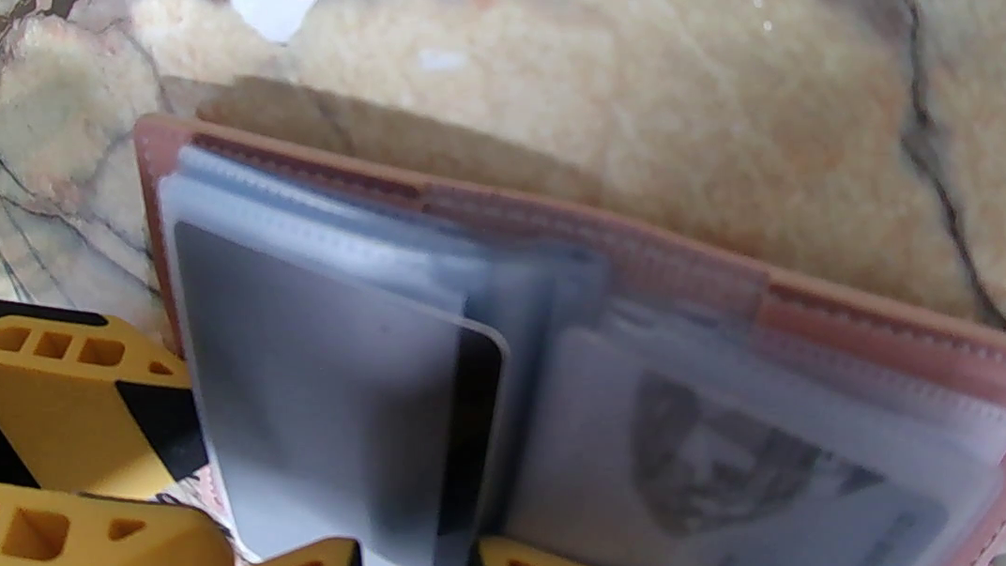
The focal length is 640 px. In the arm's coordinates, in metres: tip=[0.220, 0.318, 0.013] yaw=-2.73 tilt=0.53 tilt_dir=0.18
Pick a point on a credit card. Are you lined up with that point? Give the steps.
Credit card: at (480, 429)
Where the gripper would land: (433, 512)
Offset right in the image ≈ 0.009 m
Offset up in the image ≈ 0.025 m
Image right, in the arm's axes = (cos(yaw), sin(yaw)) = (cos(-2.73), sin(-2.73)) = (-0.916, -0.400)
Image up, in the arm's axes = (-sin(yaw), cos(yaw)) = (0.400, -0.916)
Move = offset right · image right + offset up · image up = 0.009 · (-0.916, -0.400) + 0.025 · (0.400, -0.916) = (0.002, -0.027) m
New position = tip + move = (0.220, 0.318) + (0.002, -0.027) = (0.222, 0.291) m
Distance to move = √(0.002² + (-0.027)²) = 0.027 m
Lined up (within 0.02 m)? 0.027 ≥ 0.02, so no
